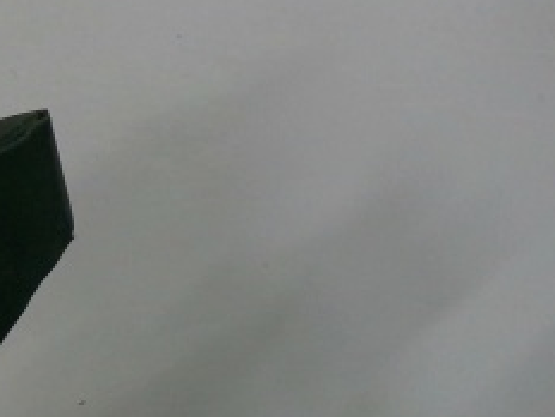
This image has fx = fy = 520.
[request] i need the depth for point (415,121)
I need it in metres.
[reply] 0.190 m
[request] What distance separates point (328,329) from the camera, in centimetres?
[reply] 15.8 cm
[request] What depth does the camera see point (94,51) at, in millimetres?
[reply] 204 mm
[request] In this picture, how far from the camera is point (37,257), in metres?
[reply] 0.082 m
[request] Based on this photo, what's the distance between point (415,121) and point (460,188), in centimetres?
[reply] 3.1 cm
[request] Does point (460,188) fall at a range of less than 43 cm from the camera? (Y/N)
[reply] Y
